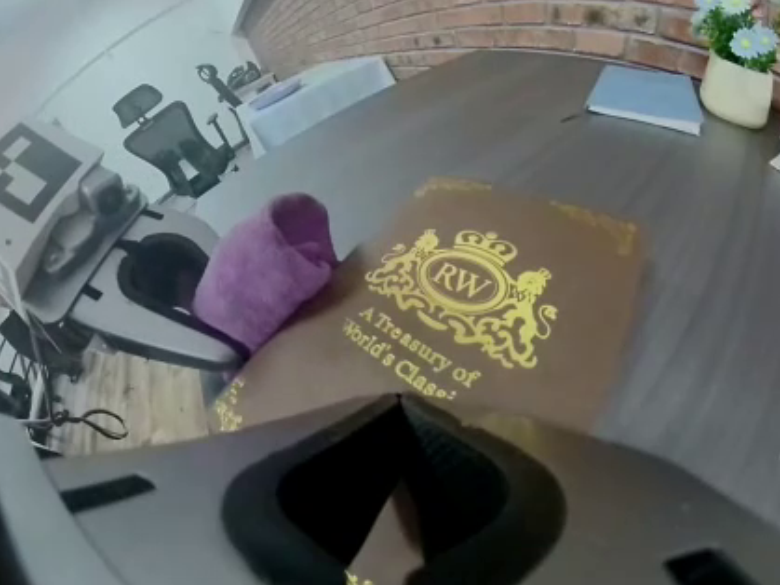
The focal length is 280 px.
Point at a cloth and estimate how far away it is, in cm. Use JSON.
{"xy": [276, 259], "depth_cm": 13.0}
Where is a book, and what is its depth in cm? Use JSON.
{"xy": [615, 101], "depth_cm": 28.8}
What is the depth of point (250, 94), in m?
2.65
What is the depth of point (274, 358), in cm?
14.1
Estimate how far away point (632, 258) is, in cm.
11.6
